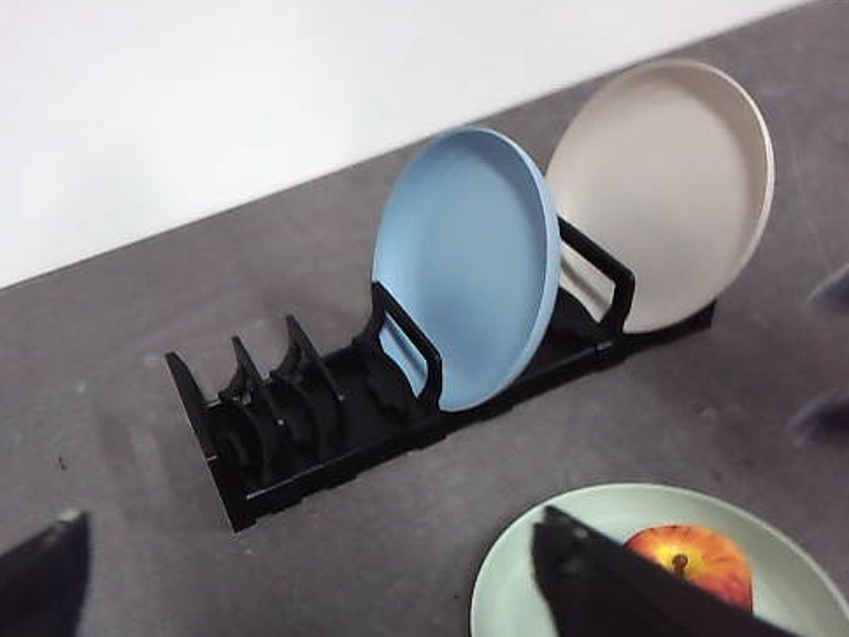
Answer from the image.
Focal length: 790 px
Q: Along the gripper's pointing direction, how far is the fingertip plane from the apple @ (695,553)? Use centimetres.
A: around 24.9 centimetres
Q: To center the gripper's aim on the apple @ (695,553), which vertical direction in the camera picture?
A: down
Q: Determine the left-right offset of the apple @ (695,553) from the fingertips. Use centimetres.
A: right 20.2 centimetres
